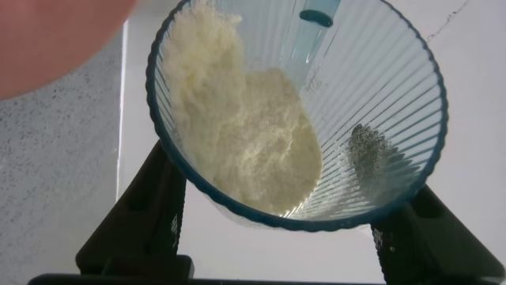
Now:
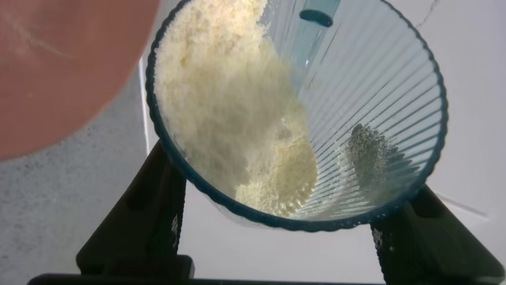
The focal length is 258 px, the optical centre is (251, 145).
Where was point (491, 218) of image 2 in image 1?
hidden
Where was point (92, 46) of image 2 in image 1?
out of view
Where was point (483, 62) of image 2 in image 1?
[483, 86]
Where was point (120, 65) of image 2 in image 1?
[106, 17]
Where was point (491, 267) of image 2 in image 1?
on the gripper
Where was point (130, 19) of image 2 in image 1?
out of view
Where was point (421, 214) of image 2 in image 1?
on the gripper
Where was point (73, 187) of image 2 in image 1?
[27, 154]
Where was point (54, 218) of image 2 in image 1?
[0, 187]
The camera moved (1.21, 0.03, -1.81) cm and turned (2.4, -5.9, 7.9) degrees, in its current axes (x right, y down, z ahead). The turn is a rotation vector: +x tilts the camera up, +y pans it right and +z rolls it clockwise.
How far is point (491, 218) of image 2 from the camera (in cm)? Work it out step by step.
Same point in image 1: hidden, so can't triangulate
Estimated depth ≈ 29.9 cm
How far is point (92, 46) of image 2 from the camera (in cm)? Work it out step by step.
Same point in image 1: out of view, so can't triangulate
Estimated depth ≈ 13.5 cm
